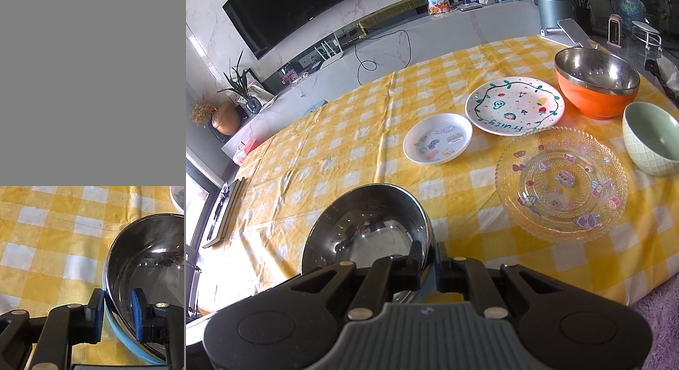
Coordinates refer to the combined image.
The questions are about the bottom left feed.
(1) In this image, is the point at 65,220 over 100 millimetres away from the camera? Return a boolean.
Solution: True
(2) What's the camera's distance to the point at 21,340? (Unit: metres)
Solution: Approximately 0.09 metres
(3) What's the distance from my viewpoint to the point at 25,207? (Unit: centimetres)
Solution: Approximately 28 centimetres
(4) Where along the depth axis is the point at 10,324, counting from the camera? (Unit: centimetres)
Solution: Approximately 9 centimetres
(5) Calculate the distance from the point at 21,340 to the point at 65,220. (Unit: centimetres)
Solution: Approximately 20 centimetres
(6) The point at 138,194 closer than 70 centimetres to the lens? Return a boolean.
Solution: True
